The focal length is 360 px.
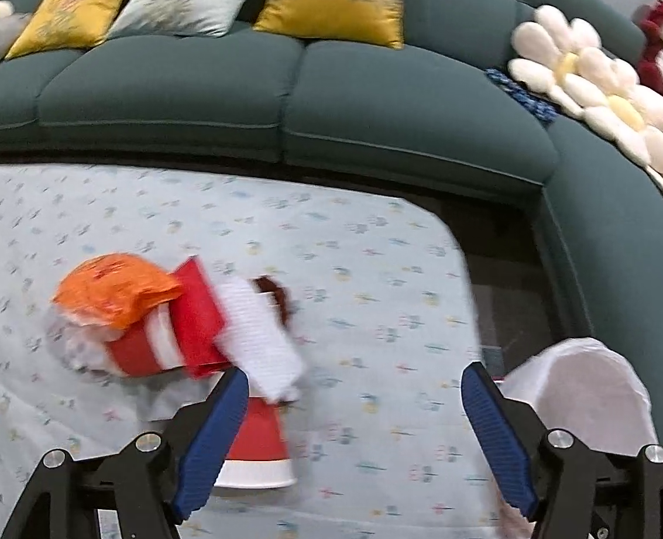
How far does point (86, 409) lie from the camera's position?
0.810 feet

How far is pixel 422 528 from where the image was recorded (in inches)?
9.23

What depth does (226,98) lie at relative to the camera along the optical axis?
0.71m

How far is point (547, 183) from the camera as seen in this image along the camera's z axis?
0.79m

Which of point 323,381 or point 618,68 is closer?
point 323,381

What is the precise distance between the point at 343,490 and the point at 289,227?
27.6 centimetres

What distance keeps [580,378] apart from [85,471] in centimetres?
49.5

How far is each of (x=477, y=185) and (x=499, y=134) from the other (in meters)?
0.15

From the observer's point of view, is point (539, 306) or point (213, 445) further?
point (539, 306)

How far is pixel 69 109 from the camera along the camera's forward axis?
66.7 cm

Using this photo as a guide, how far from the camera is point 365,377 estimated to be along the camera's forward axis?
313mm

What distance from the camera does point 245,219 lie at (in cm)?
40.0

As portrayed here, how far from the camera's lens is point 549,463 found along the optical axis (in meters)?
0.07

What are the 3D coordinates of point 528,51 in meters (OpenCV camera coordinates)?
(0.680, -0.776, 0.961)

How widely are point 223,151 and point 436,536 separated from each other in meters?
0.83

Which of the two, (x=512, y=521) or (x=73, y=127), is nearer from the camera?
(x=512, y=521)

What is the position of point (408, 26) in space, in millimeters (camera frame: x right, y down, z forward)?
(240, -796, 963)

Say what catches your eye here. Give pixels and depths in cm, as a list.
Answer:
- orange wrapper [116, 290]: 23.4 cm
- table [381, 255]: 39.9 cm
- white tissue [264, 342]: 26.5 cm
- red cup [257, 447]: 23.4 cm
